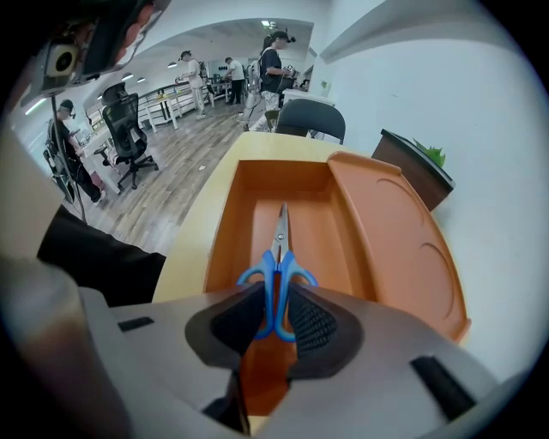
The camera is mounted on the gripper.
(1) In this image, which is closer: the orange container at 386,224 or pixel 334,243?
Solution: The orange container at 386,224.
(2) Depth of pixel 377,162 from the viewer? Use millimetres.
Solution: 160 millimetres.
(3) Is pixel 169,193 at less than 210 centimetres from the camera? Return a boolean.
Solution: True
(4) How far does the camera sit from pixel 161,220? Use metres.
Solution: 0.918 metres.
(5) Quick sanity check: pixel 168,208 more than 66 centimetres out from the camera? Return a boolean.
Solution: True
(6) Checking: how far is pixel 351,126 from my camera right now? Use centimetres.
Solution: 85.8 centimetres.
